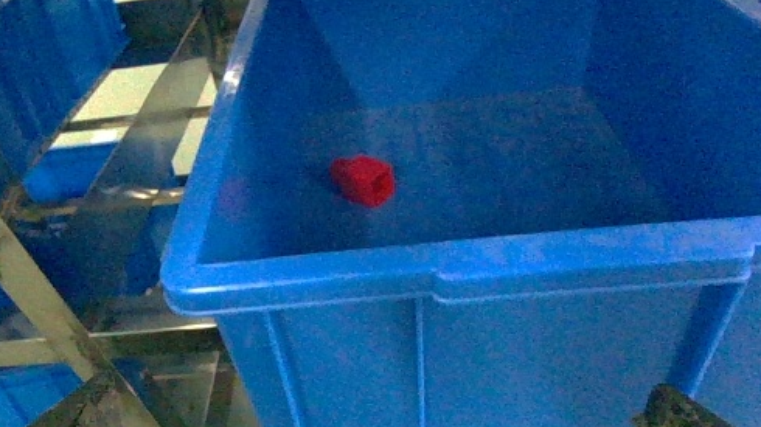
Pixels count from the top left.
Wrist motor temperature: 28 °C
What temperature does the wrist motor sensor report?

28 °C

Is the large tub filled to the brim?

No, the large tub is almost empty.

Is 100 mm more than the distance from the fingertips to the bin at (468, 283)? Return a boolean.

False

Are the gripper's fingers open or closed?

Open

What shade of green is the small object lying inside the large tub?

It's red, not green.

